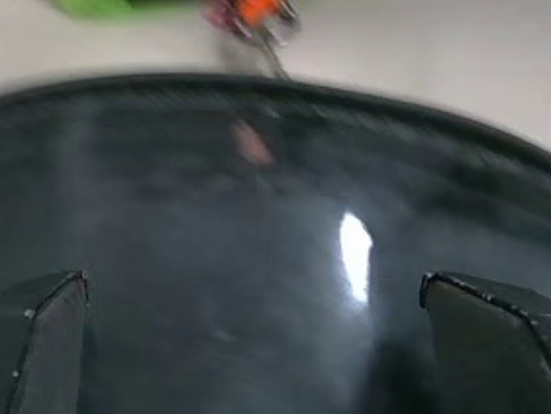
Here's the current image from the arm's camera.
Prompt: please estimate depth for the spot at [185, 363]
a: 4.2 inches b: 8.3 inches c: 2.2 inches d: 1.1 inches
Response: a: 4.2 inches

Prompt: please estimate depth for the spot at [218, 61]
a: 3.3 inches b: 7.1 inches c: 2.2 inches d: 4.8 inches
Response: b: 7.1 inches

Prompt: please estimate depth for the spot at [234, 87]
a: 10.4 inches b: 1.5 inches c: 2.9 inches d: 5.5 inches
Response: d: 5.5 inches

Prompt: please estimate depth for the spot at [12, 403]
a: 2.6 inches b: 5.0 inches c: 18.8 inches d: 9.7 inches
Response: a: 2.6 inches

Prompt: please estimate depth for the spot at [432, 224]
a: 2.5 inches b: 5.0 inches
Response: b: 5.0 inches

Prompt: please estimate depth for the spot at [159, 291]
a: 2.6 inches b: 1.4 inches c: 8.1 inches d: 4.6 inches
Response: d: 4.6 inches

